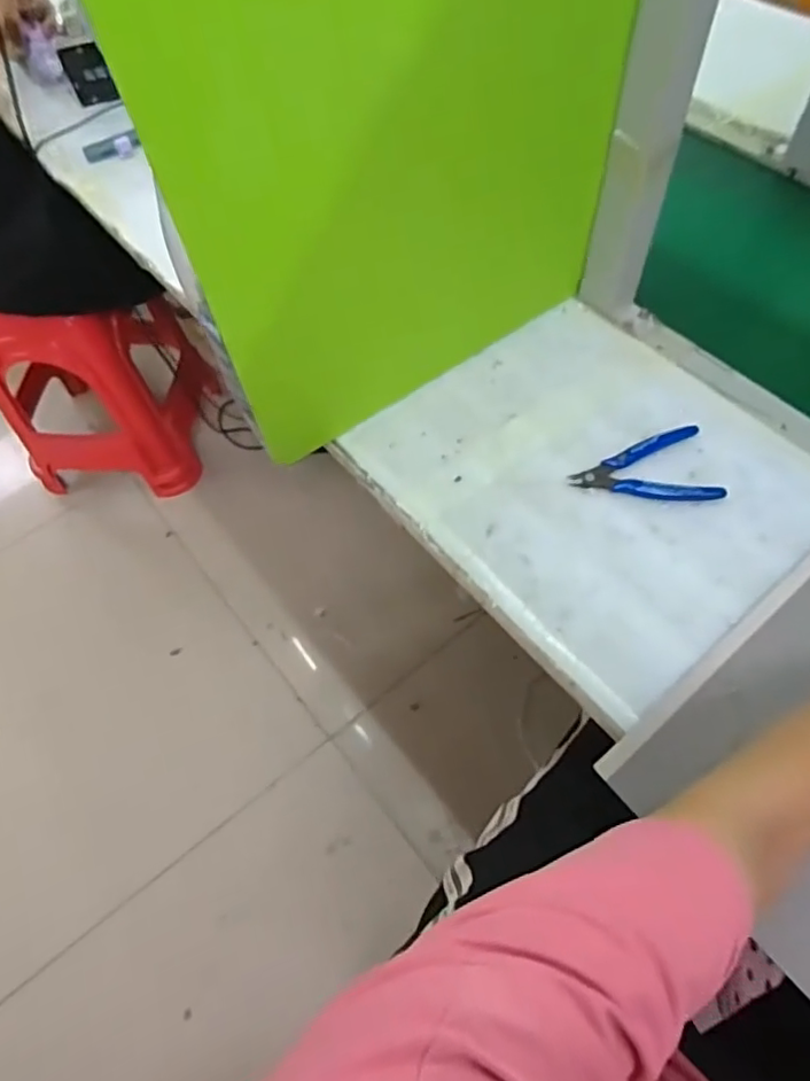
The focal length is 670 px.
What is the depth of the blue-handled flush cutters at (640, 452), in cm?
57.5
